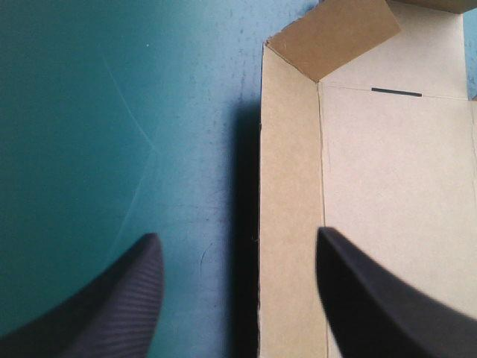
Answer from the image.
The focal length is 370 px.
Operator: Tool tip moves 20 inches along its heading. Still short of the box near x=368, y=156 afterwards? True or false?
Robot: false
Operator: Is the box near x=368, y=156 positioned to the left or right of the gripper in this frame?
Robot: right
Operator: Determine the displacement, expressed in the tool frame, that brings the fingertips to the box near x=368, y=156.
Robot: right: 5.2 inches, then down: 2.1 inches, then forward: 9.5 inches
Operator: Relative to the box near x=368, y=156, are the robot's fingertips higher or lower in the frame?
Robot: lower
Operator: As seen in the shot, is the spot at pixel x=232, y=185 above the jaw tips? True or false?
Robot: true
